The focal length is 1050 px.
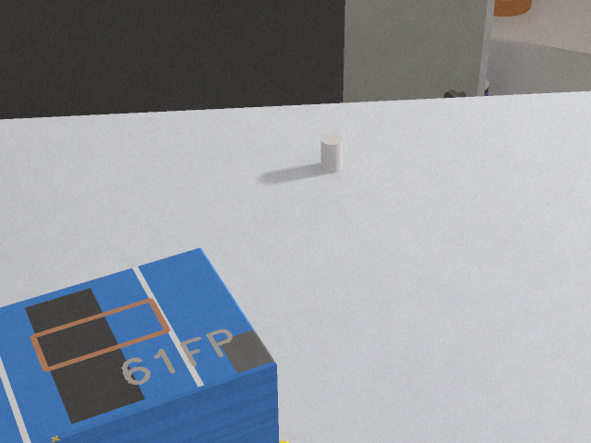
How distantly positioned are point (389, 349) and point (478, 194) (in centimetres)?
19.5

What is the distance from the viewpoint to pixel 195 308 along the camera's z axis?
0.983 feet

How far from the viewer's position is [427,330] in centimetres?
72.4

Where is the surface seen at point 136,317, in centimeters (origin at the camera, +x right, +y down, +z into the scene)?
(-4.5, 2.7, 29.7)

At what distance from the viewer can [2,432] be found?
0.263m

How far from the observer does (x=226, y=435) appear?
0.952ft

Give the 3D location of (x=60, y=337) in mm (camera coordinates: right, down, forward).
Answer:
(-66, 32, 291)

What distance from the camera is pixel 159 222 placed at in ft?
2.699

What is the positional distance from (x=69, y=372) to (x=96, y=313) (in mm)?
24

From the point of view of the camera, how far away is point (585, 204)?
0.837 metres

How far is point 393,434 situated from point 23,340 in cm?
39.8

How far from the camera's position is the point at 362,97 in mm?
1838

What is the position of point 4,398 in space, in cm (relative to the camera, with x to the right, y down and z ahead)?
(-7.6, 4.6, 27.3)

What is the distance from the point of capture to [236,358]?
28.4cm

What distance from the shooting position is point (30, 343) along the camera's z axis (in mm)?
289
